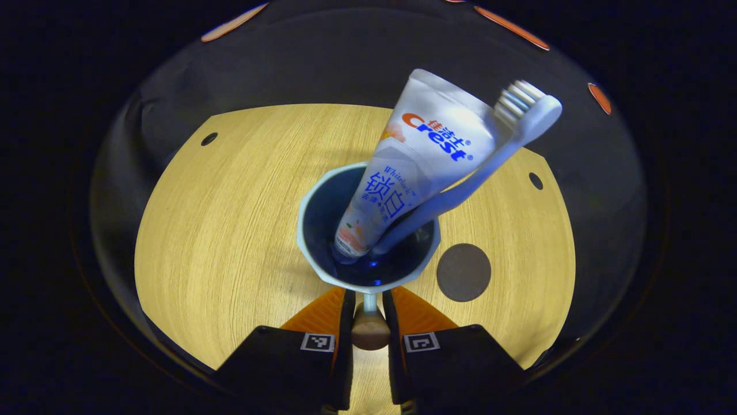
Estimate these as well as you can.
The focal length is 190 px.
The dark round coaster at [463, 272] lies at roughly 23.5 cm from the camera.
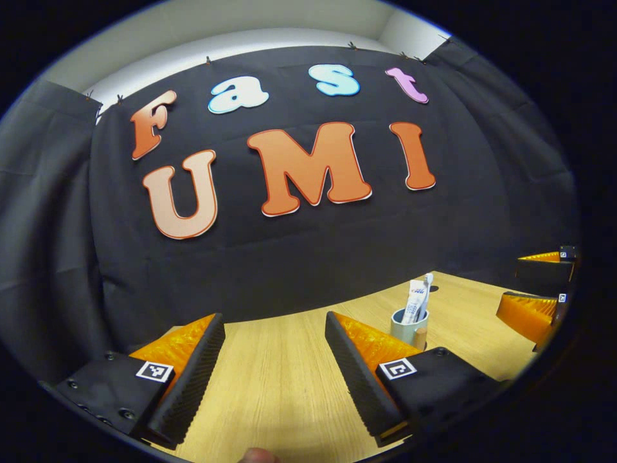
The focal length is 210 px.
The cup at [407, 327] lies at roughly 33.9 cm from the camera.
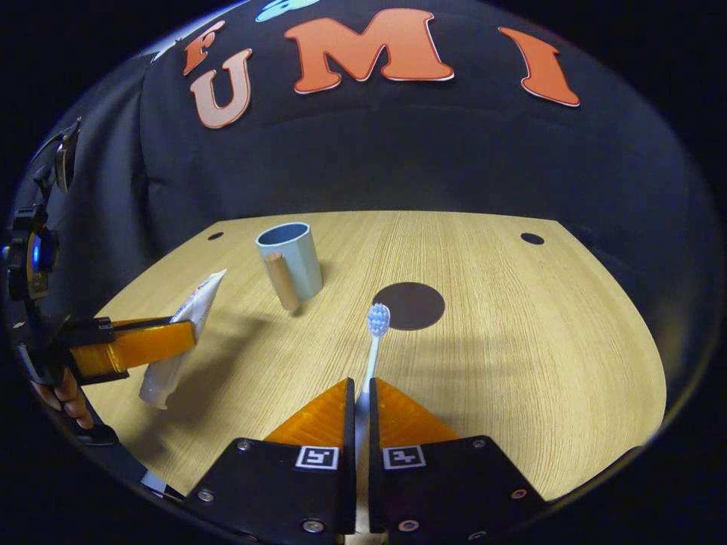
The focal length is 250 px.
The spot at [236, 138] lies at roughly 51.7 cm from the camera.
